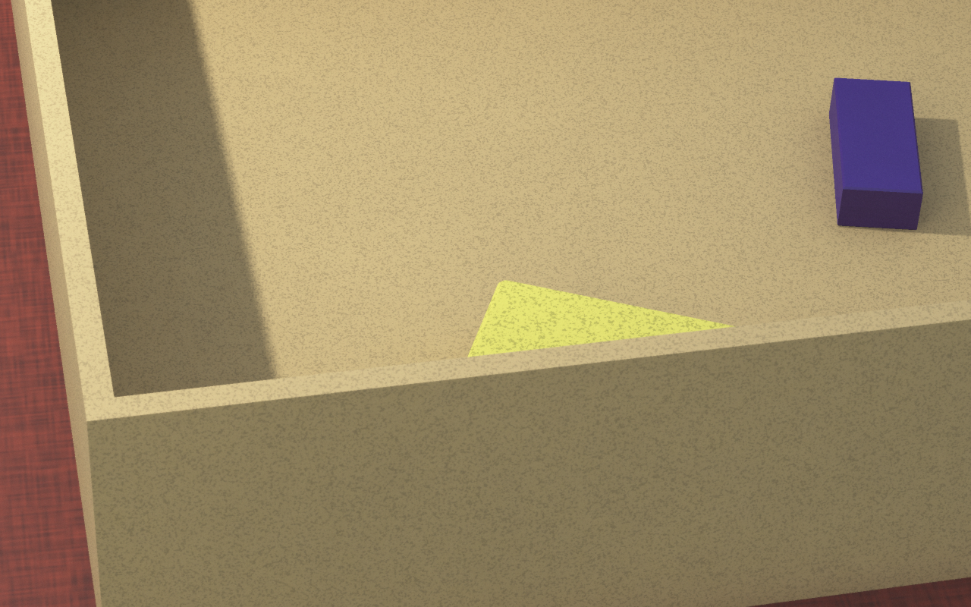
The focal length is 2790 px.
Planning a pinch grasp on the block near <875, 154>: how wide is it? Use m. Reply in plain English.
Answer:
About 0.034 m.
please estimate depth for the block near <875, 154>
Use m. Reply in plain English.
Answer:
Its depth is about 1.097 m.
